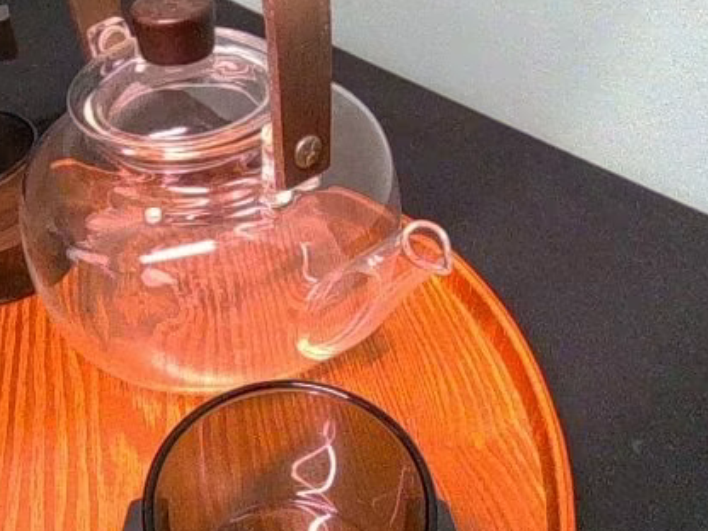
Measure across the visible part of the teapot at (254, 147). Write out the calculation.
Real span ≈ 12.6 cm
Opposite edges: (38, 147), (388, 147)
Span in pixels = 388 − 38 = 350 px
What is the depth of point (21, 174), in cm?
26.2
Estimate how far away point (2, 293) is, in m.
0.291
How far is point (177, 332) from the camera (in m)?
0.222
